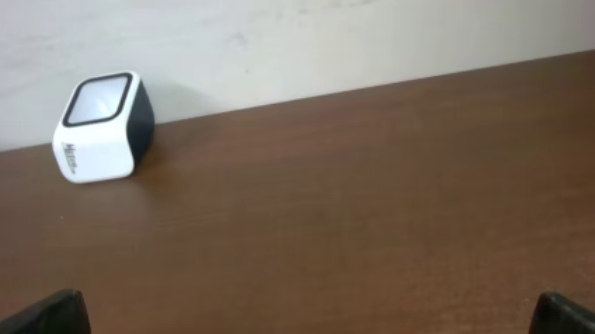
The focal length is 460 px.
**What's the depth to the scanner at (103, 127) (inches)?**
around 19.8 in

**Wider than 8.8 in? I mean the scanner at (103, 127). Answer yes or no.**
no

